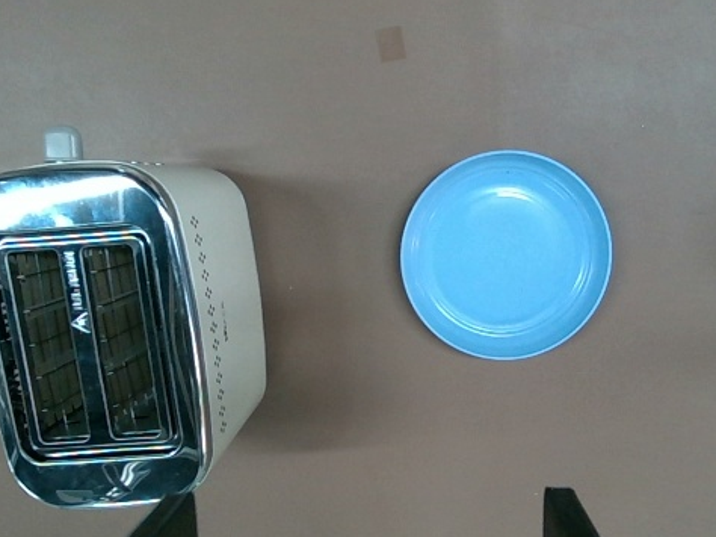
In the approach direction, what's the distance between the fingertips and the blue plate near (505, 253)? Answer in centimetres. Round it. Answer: Around 41 centimetres.
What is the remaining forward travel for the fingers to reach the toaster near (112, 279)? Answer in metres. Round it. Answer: Around 0.25 metres.
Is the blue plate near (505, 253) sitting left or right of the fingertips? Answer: Right.
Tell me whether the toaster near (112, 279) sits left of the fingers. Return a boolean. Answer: True
